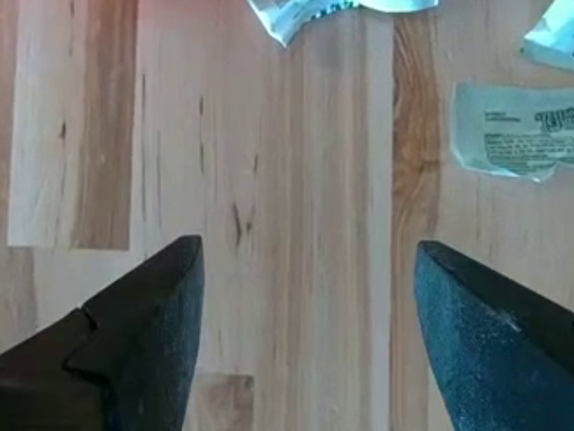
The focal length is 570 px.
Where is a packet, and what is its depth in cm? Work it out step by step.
Position in the image: (530, 131)
Edges: (549, 176), (553, 91)
Size in pixels = sqrt((553 - 549)**2 + (176 - 91)**2) = 85 px
Physical size ~ 2.7 cm
Distance from the camera = focal length * physical size / size in pixels = 570 * 2.7 / 85 = 18.1 cm
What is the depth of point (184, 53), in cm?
19.6
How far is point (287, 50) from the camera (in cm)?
19.2
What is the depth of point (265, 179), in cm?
19.1
